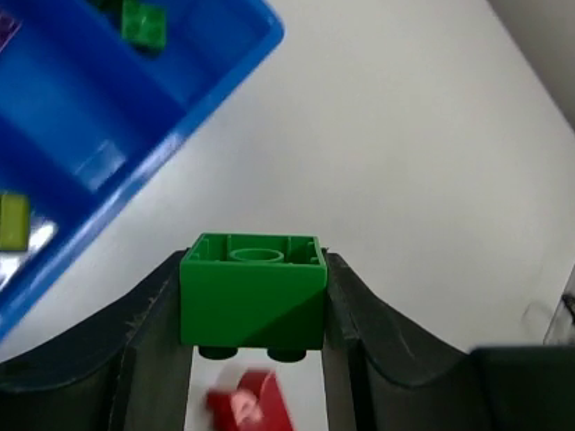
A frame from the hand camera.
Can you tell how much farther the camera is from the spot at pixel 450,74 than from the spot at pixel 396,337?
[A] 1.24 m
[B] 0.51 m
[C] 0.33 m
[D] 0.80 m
B
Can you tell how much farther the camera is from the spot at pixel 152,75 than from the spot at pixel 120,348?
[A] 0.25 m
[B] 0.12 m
A
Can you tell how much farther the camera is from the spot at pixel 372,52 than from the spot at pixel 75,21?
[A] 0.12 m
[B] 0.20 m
B
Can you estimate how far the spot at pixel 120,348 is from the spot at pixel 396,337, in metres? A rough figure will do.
0.04 m
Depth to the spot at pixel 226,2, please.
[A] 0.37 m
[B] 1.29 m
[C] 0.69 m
A
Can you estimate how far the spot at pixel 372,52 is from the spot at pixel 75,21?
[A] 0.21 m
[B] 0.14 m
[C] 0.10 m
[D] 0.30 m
D
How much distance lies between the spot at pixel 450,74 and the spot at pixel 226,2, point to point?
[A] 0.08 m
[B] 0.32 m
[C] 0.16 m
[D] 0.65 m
B
